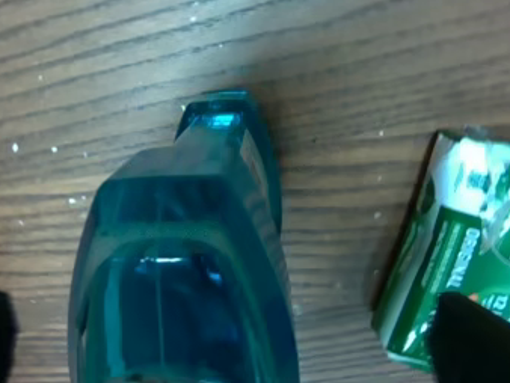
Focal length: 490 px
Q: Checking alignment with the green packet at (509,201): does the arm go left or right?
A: Right
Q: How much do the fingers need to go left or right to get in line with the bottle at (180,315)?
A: Left 0.005 m
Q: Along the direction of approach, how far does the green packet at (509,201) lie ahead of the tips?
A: 0.074 m
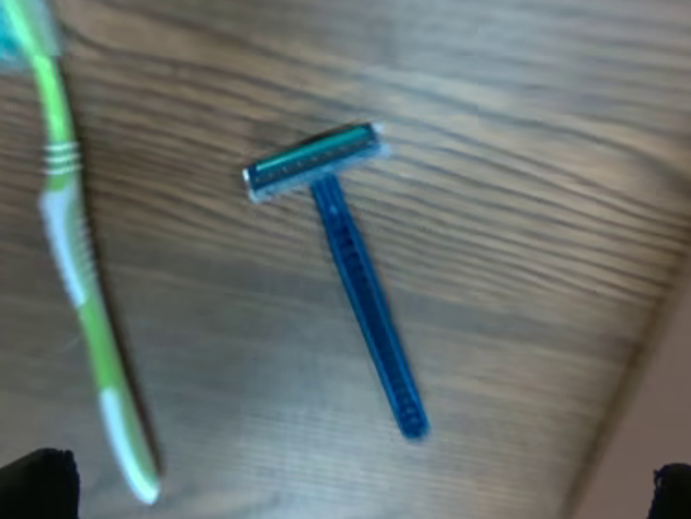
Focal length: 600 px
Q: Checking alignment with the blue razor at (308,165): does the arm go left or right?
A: Left
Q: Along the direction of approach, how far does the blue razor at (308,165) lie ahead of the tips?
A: 0.110 m
